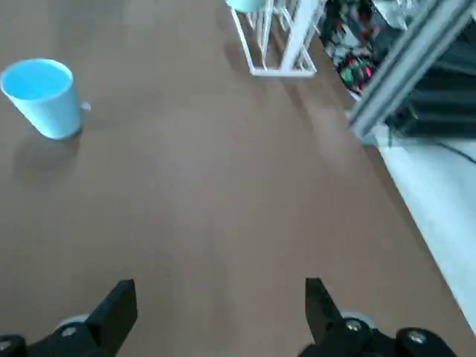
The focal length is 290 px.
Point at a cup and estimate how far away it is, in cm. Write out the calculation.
Pixel: (39, 85)
Edges: (24, 115), (72, 73)
Apparent size = √((72 - 24)² + (115 - 73)²) = 64 px
True size ≈ 7.7 cm
Distance = focal length × true size / apparent size = 290 × 7.7 / 64 = 34.9 cm
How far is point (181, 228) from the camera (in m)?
0.369
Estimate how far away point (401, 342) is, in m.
0.090
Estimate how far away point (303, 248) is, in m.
0.382
